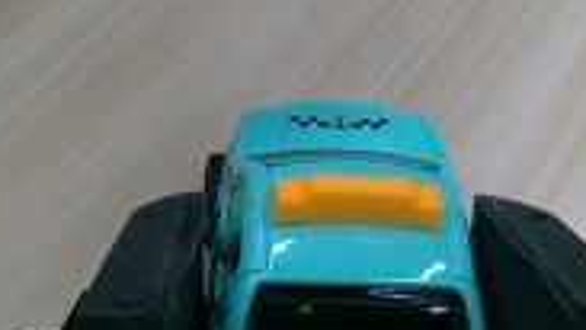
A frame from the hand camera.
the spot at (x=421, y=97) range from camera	0.146 m
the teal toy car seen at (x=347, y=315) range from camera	0.074 m
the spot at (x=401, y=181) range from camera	0.081 m
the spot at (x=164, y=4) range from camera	0.157 m
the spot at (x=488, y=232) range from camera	0.086 m
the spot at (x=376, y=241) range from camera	0.077 m
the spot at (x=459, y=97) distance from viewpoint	0.147 m
